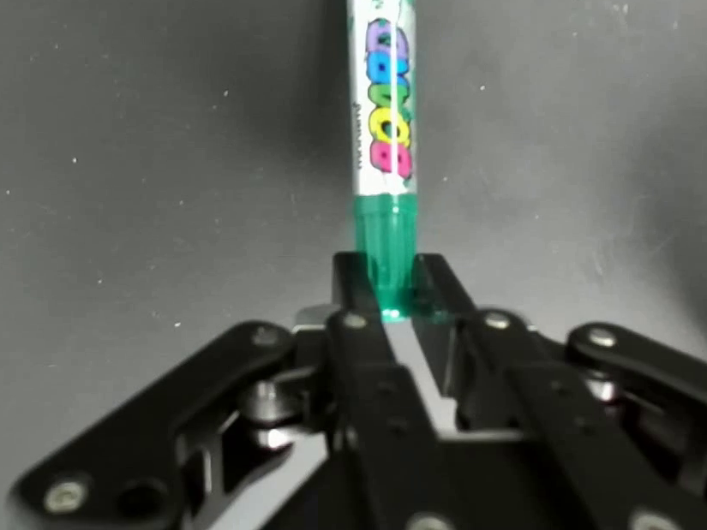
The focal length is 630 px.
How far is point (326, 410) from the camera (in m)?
0.123
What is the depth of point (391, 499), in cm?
7.3
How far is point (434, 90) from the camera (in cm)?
19.7
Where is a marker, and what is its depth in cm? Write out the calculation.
Location: (369, 96)
Opposite edges: (352, 117), (414, 116)
Size in the image = √((414 − 352)² + (117 − 116)²) = 62 px
True size ≈ 1.6 cm
Depth = focal length × true size / size in the image = 630 × 1.6 / 62 = 16.3 cm
